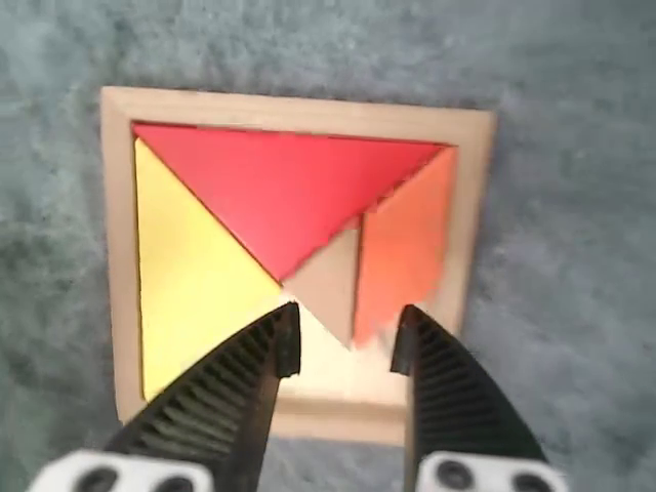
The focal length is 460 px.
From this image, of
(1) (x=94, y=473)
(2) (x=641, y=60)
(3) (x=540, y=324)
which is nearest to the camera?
(1) (x=94, y=473)

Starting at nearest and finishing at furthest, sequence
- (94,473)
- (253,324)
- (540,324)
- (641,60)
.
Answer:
1. (94,473)
2. (253,324)
3. (641,60)
4. (540,324)

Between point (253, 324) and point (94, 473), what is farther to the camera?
point (253, 324)

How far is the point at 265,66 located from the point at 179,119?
0.105 ft

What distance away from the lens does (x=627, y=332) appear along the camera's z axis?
6.49 inches

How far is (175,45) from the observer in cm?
14.9

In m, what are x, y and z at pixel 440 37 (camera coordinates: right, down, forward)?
(0.036, -0.062, 0.143)

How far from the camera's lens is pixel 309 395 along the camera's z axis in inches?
7.04

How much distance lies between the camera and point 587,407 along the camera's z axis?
0.17m

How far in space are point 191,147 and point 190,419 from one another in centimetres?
9.0

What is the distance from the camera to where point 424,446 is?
81mm

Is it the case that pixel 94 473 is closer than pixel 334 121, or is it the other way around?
pixel 94 473

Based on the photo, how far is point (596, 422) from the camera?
0.17 meters

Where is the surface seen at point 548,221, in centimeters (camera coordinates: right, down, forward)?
(7.5, -0.6, 15.6)

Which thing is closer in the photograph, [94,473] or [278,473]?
[94,473]

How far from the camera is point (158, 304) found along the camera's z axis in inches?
6.46

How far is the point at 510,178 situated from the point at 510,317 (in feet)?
0.16

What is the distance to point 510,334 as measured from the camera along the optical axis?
0.552ft

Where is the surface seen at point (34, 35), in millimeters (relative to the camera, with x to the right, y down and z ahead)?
(-94, -67, 152)

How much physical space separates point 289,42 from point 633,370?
0.17 metres

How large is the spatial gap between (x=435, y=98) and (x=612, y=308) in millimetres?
95

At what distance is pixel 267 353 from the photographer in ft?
0.35
